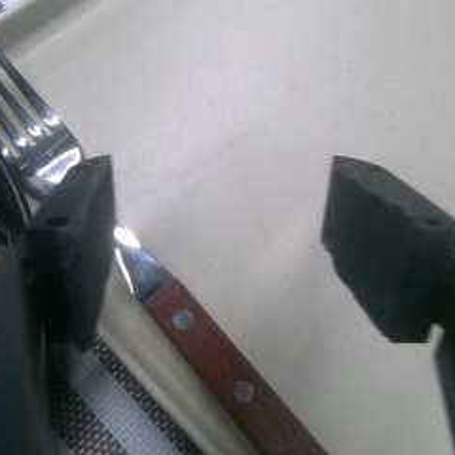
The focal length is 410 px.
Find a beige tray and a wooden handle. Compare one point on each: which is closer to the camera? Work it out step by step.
Beige tray: pixel (218, 90), depth ≈ 15.2 cm
Wooden handle: pixel (266, 421), depth ≈ 11.6 cm
Compare the depths: 11.6 < 15.2
Closer to the camera: wooden handle
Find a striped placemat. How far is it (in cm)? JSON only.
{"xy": [110, 419], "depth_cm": 12.6}
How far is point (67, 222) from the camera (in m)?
0.078
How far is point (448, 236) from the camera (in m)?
0.075
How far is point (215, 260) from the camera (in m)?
0.136
